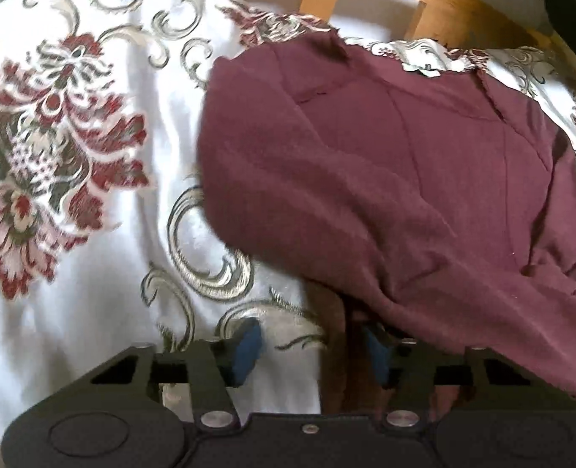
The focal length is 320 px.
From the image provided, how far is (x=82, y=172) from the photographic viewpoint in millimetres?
157

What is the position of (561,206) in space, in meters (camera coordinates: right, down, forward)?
(0.307, -0.037, 0.257)

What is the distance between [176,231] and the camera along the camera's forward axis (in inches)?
6.86

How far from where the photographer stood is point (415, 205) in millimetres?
193

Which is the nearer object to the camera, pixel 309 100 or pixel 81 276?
pixel 81 276

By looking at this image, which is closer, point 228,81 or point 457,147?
point 228,81

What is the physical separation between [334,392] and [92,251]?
0.14 meters

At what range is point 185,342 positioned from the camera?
143 mm

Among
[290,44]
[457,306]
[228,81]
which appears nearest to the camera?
[457,306]

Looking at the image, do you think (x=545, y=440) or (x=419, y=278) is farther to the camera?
(x=419, y=278)

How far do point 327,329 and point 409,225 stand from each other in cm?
8.1

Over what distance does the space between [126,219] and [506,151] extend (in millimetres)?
353

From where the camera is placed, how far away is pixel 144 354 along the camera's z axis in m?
0.09

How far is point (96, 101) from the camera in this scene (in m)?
0.18

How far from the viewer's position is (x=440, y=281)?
0.543 ft

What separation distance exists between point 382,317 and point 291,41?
0.987 ft

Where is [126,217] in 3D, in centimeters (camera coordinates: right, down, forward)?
(-9.0, -1.0, 16.1)

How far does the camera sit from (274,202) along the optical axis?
0.18 metres

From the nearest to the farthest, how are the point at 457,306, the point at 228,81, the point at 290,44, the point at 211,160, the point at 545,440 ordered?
the point at 545,440, the point at 457,306, the point at 211,160, the point at 228,81, the point at 290,44

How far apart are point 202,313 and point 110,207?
0.260 feet

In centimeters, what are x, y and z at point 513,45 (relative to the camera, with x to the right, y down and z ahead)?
(43.6, -38.8, 42.3)

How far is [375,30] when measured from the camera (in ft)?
1.35

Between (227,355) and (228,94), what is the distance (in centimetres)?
18.0
